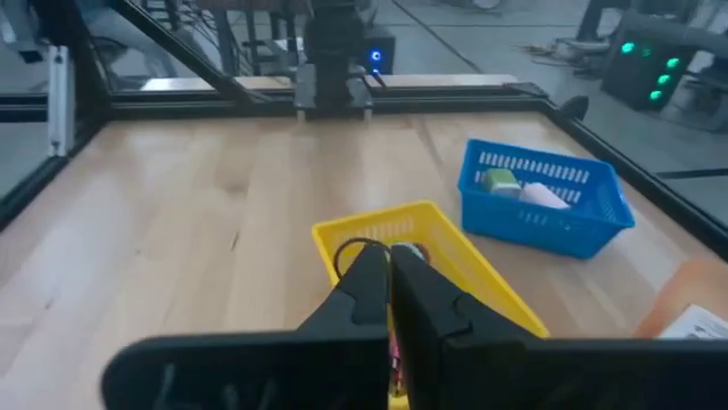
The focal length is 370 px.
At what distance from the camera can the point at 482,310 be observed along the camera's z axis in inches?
2.70

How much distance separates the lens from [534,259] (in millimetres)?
357

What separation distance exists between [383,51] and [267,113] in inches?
87.30

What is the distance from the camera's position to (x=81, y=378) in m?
0.249

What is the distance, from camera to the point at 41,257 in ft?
1.104

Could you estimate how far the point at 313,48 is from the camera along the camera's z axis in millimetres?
552

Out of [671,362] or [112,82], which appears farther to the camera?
[112,82]

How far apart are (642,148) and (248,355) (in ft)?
9.885

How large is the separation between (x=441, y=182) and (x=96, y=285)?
0.369 meters

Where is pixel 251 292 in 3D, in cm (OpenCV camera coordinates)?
(-9.4, 7.4, 31.3)

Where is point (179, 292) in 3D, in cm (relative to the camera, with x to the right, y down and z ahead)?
(-15.5, 7.4, 31.1)

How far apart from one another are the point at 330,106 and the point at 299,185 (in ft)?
0.642

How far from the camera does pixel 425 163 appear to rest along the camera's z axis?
0.493 m

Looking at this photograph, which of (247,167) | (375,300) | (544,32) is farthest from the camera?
(544,32)

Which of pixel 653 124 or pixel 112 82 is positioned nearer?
pixel 112 82

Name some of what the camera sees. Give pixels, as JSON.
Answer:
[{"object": "cords", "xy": [337, 256]}]

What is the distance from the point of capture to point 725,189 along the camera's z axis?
6.708ft

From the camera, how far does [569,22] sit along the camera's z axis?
3.908 metres
